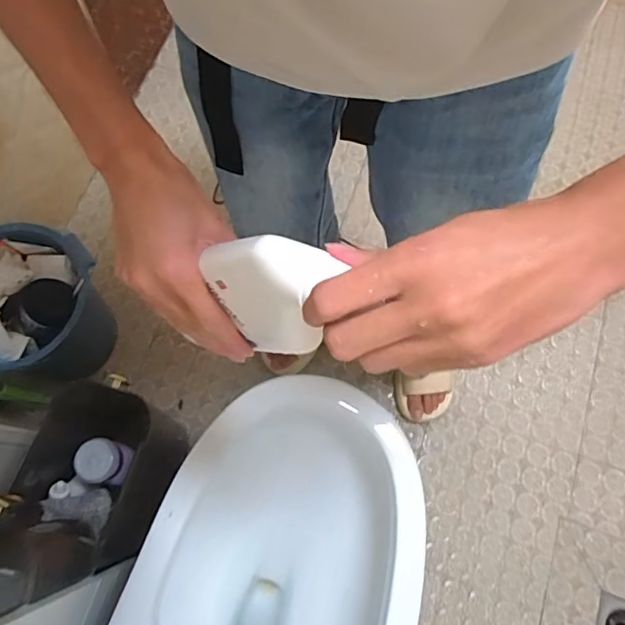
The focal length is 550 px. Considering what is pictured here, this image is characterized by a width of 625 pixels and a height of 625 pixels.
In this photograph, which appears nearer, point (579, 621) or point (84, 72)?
point (84, 72)

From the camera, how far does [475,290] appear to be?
23.7cm

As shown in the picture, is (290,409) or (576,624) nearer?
(290,409)

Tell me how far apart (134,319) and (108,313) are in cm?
5.6

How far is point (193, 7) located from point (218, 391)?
0.889 metres

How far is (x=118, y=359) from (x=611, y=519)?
1055mm

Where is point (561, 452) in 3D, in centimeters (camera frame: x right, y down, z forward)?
(51.3, 28.7, 117.5)

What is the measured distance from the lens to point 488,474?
3.778ft

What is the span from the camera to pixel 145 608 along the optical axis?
2.227 ft

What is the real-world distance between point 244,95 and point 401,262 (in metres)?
0.283

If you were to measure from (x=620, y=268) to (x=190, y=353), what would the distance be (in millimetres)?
1046

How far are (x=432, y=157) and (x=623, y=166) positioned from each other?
0.776 feet

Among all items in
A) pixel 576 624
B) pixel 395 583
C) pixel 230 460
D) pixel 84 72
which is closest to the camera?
pixel 84 72

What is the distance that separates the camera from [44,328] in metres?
0.927

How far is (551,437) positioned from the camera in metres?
1.182

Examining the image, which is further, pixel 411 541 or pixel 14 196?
pixel 14 196

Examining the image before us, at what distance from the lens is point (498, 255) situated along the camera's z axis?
0.238 m

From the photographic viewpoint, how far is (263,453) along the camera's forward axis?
0.786 meters

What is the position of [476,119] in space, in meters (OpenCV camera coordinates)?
(0.133, -0.158, 0.448)

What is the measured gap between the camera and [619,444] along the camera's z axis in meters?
1.183

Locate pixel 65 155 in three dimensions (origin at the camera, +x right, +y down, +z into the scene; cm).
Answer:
(-54.9, -34.9, 118.2)

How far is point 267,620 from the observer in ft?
2.978

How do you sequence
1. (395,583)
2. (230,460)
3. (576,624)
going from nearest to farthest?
(395,583) → (230,460) → (576,624)
